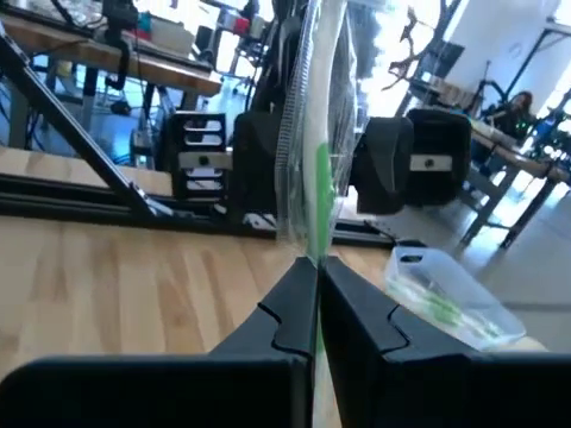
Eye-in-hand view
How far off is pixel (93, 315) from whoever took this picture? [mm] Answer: 418 millimetres or so.
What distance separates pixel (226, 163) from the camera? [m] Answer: Pixel (226, 163) sits about 0.238 metres away.
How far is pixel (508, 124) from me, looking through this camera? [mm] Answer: Somewhere near 3632 millimetres.
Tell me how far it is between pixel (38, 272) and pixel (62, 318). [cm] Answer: Close to 7.5 centimetres.
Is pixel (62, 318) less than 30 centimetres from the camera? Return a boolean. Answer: false
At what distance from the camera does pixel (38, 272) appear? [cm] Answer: Close to 43.9 centimetres.
